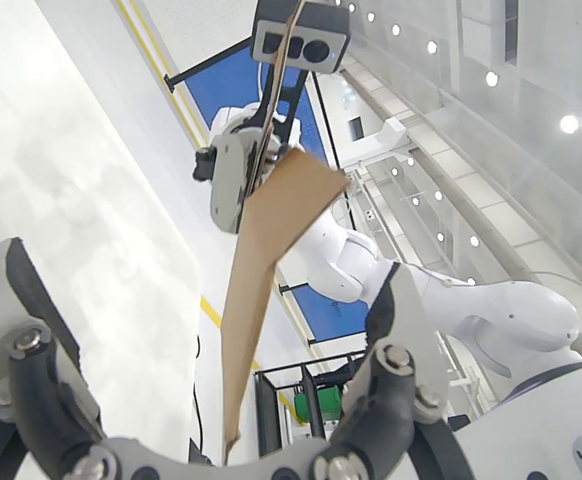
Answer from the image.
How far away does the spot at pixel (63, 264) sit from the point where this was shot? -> 0.304 m
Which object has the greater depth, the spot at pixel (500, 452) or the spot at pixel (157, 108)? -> The spot at pixel (157, 108)
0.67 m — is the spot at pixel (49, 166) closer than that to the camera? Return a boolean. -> True
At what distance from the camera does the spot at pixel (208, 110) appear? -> 2.848 m
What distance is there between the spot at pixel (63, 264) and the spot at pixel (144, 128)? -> 1.953 m
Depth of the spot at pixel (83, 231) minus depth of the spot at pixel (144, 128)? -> -1.626 m
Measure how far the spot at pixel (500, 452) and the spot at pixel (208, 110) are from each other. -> 2.964 m
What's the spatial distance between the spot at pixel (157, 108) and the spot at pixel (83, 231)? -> 2.298 m
